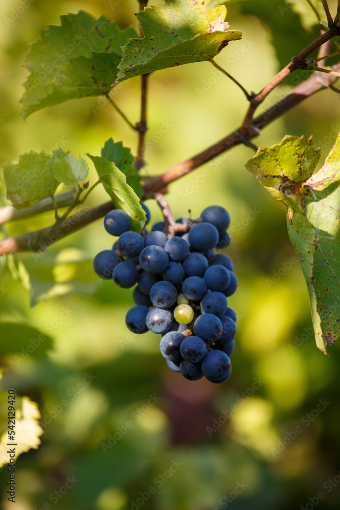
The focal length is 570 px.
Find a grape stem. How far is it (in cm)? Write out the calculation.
Position in the image: (170, 217)
Opposite edges: (149, 193), (185, 231)
Size in pixels = √((185 - 149)² + (231 - 193)²) = 52 px
Physical size ≈ 2.6 cm
Distance from the camera = focal length · physical size / size in pixels = 570 · 2.6 / 52 = 28.5 cm
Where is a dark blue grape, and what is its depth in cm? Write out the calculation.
Position in the image: (216, 365)
Opposite edges: (212, 380), (219, 350)
Size in pixels = √((219 - 212)² + (380 - 350)²) = 31 px
Physical size ≈ 1.3 cm
Distance from the camera = focal length · physical size / size in pixels = 570 · 1.3 / 31 = 23.9 cm
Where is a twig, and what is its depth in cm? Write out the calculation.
Position in the image: (282, 75)
Opposite edges: (240, 129), (330, 29)
Size in pixels = √((330 - 240)² + (129 - 29)²) = 135 px
Physical size ≈ 6.1 cm
Distance from the camera = focal length · physical size / size in pixels = 570 · 6.1 / 135 = 25.8 cm
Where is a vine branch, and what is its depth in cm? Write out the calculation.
Position in the image: (142, 122)
Opposite edges: (139, 169), (146, 74)
Size in pixels = √((146 - 139)² + (169 - 74)²) = 95 px
Physical size ≈ 5.1 cm
Distance from the camera = focal length · physical size / size in pixels = 570 · 5.1 / 95 = 30.6 cm
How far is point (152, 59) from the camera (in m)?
0.241
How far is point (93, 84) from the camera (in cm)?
27.6
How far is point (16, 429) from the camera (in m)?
0.324
